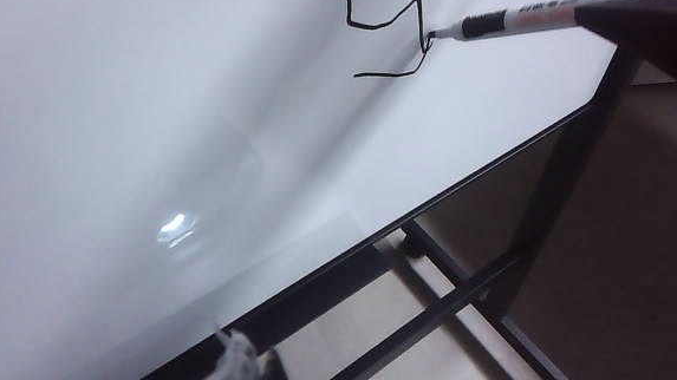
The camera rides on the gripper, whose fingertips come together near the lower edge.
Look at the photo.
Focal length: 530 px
Current distance from fingertips to the marker pen at (522, 18)? Answer in millimetres.
=> 256 mm
